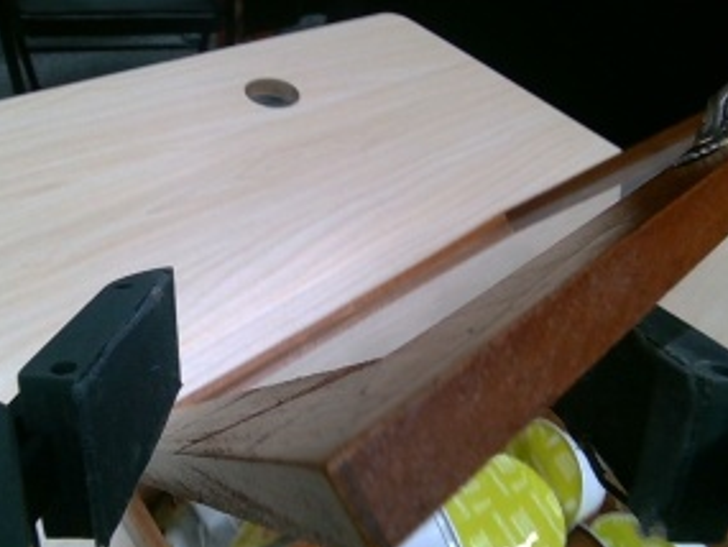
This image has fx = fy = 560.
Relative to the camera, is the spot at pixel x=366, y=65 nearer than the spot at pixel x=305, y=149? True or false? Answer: False
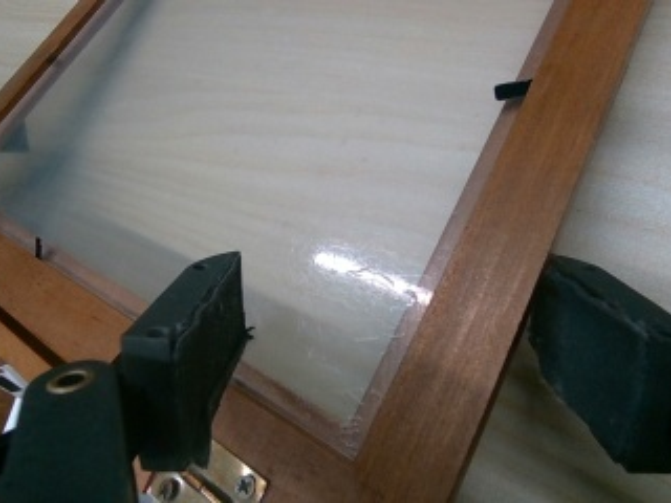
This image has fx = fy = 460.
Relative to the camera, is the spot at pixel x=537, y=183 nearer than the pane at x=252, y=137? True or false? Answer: True
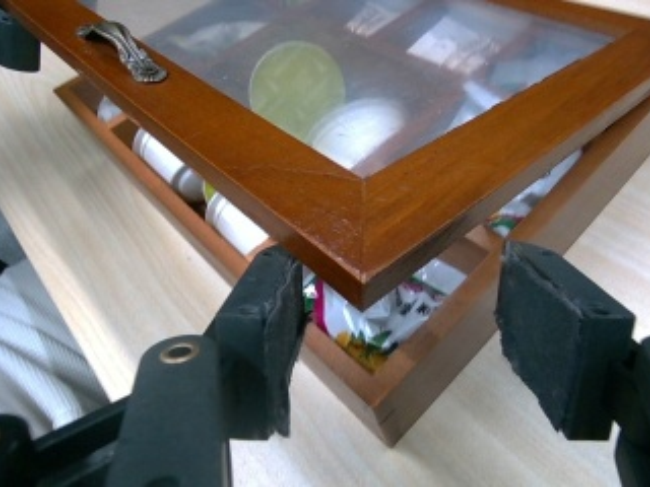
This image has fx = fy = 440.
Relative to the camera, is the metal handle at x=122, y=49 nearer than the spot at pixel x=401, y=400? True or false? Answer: False
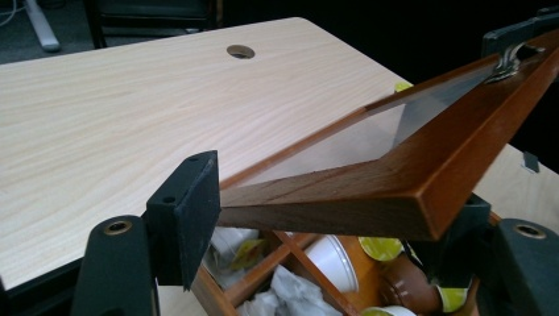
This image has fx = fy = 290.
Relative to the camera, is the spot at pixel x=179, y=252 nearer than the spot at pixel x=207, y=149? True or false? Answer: True
